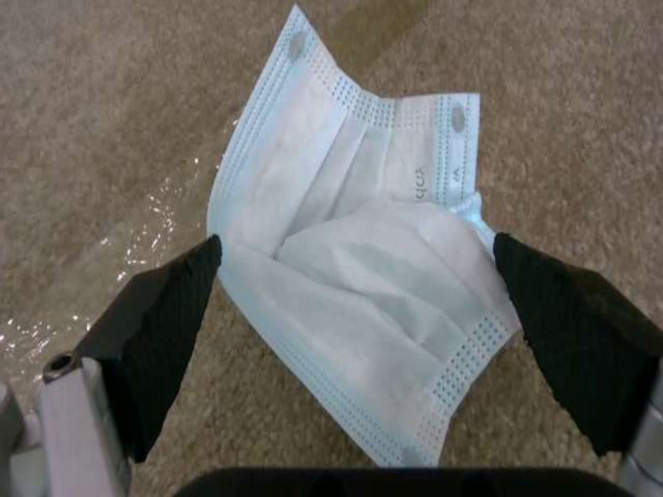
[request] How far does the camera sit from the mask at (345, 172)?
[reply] about 15.7 cm
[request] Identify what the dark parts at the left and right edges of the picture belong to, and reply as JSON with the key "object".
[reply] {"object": "gripper"}
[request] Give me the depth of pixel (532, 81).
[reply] about 19.5 cm
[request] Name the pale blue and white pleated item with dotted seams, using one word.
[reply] Mask
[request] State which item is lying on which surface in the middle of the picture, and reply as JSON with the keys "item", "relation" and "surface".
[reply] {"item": "face mask", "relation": "on", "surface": "carpet"}
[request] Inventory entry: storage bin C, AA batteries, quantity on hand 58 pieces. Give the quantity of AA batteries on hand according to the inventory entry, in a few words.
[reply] 58 pieces
